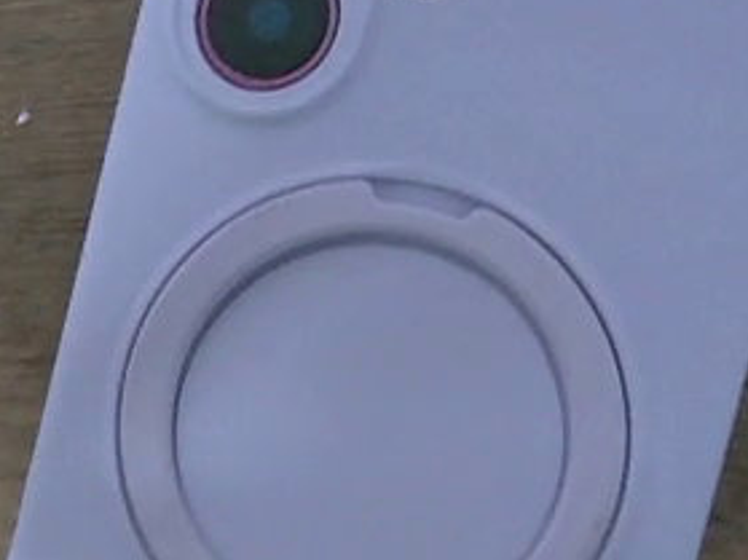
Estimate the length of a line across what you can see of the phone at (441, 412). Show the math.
True span ≈ 7.5 cm
Endpoints: (67, 319), (718, 482)
Apparent span = sqrt((718 - 67)^2 + (482 - 319)^2) = 671 px
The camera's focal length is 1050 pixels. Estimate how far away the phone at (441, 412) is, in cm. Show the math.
Depth = focal length * true span / apparent span = 1050 * 7.5 / 671 = 11.7 cm
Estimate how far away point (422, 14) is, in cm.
11.5
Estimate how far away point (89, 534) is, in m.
0.122
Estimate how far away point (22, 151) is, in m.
0.136
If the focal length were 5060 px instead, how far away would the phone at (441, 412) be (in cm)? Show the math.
Depth = focal length * true span / apparent span = 5060 * 7.5 / 671 = 56.6 cm
